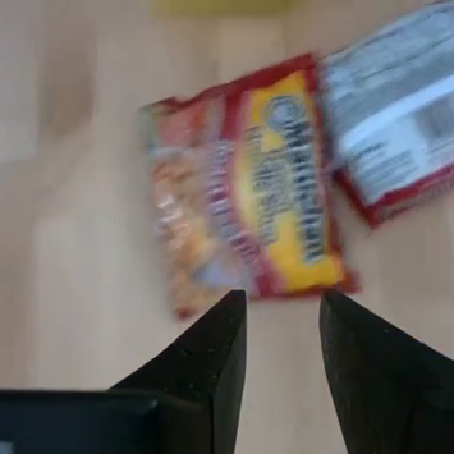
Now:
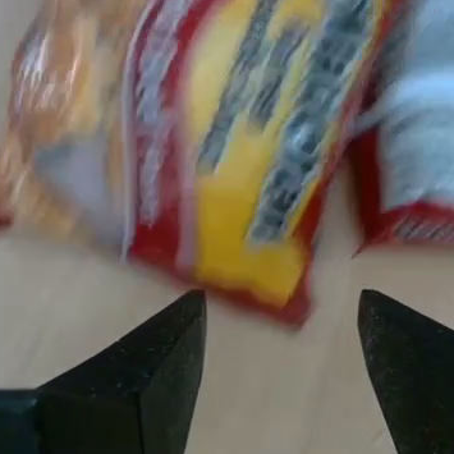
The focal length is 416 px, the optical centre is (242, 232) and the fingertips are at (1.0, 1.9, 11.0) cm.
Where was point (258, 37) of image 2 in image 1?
[261, 168]
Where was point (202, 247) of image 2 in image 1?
[285, 278]
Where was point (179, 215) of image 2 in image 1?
[269, 270]
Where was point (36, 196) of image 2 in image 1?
[201, 294]
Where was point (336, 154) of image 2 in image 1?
[328, 191]
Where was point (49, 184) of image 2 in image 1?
[205, 286]
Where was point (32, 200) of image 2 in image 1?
[200, 296]
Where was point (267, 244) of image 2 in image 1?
[316, 260]
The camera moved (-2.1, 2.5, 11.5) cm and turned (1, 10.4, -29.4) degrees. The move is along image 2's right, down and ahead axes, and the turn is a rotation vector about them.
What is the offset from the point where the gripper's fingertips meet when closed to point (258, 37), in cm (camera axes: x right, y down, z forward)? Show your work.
Same point in image 1: (261, 168)
Lens distortion: small
With the camera's turn undone = (261, 168) rotated by (-1, -10.4, 29.4) degrees = (216, 174)
Parallax in y = 174 − 37 = 137 px
Pixels from centre = 174 − 232 = -58 px
Depth = (focal length × move down − pixels from centre × move ahead) / parallax = (416 × 2.5 − (-58) × 11.5) / 137 = (1040 − (-667)) / 137 = 1707 / 137 = 12.5 cm
Right of the camera = (x − centre x) × depth / focal length = (258 − 242) × 12.5 / 416 = 0.5 cm
Down from the camera = (y − centre y) × depth / focal length = (37 − 232) × 12.5 / 416 = -5.9 cm
Offset = (right, down, depth) − fingertips = (0.5, -5.9, 12.5) − (1.0, 1.9, 11.0) = (-0.5, -7.8, 1.5) cm
Between the fingers? no
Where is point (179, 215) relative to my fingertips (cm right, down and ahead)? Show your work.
Same point in image 1: (269, 270)
Lens distortion: small
With the camera's turn undone = (269, 270) rotated by (-1, -10.4, 29.4) degrees = (172, 267)
Parallax in y = 267 − 215 = 52 px
Pixels from centre = 267 − 232 = 35 px
Depth = (focal length × move down − pixels from centre × move ahead) / parallax = (416 × 2.5 − 35 × 11.5) / 52 = (1040 − 402.5) / 52 = 637.5 / 52 = 12.3 cm
Right of the camera = (x − centre x) × depth / focal length = (179 − 242) × 12.3 / 416 = -1.9 cm
Down from the camera = (y − centre y) × depth / focal length = (215 − 232) × 12.3 / 416 = -0.5 cm
Offset = (right, down, depth) − fingertips = (-1.9, -0.5, 12.3) − (1.0, 1.9, 11.0) = (-2.9, -2.4, 1.3) cm
Between the fingers? no
